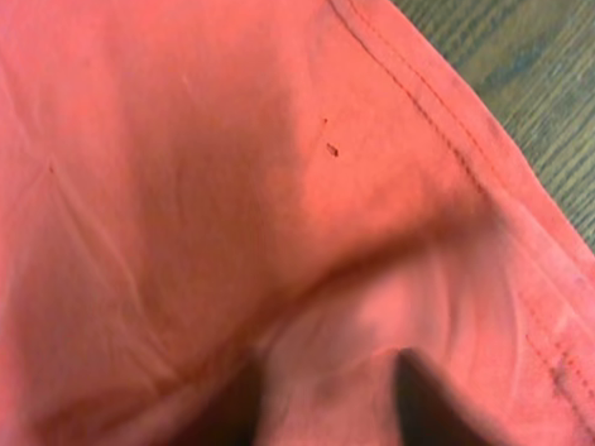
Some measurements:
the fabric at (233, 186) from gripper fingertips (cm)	8.9
